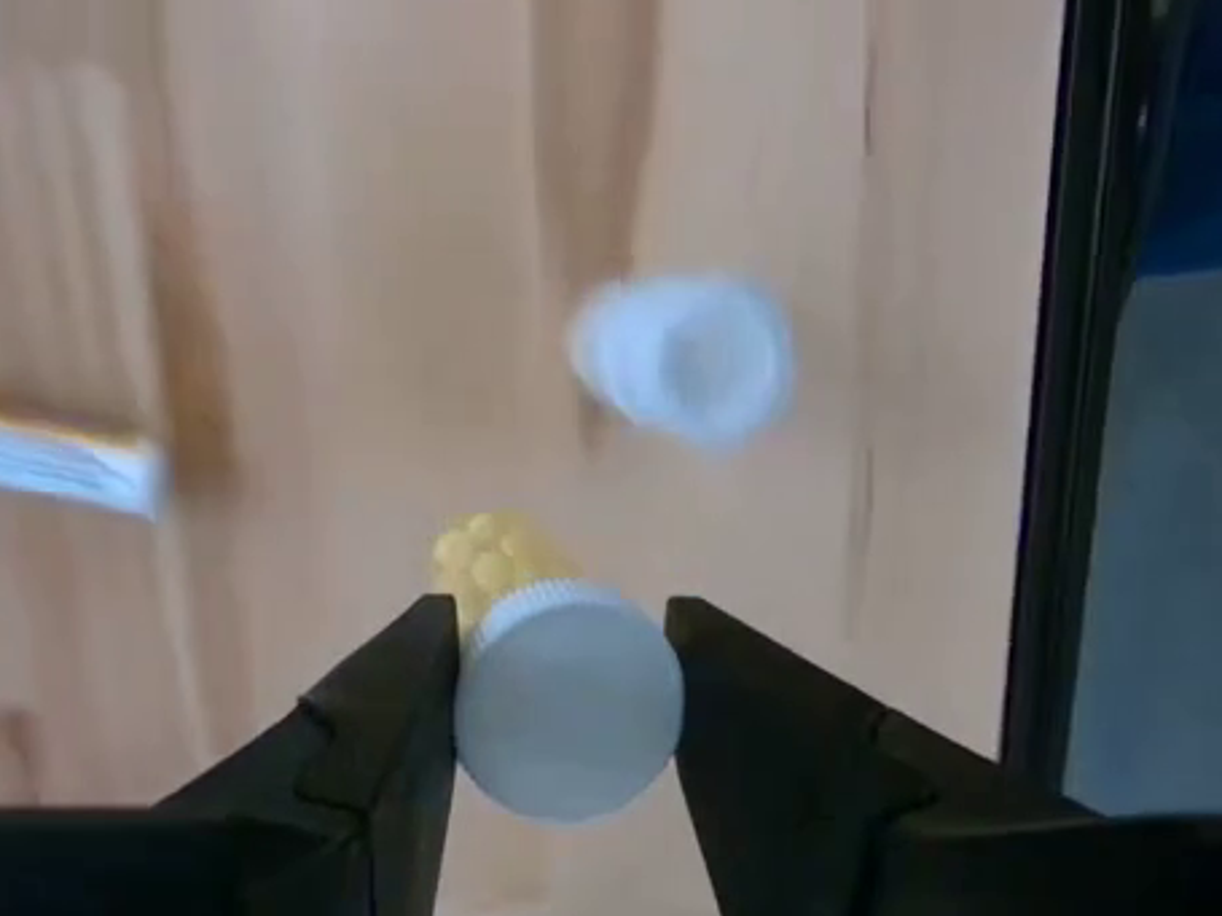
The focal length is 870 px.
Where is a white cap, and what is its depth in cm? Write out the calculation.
Location: (573, 670)
Edges: (568, 581), (568, 820)
Apparent size = 820 - 581 = 239 px
Physical size ≈ 2.6 cm
Distance from the camera = focal length × physical size / apparent size = 870 × 2.6 / 239 = 9.5 cm
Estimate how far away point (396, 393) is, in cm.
21.9
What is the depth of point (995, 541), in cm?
25.0
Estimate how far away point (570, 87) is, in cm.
20.6
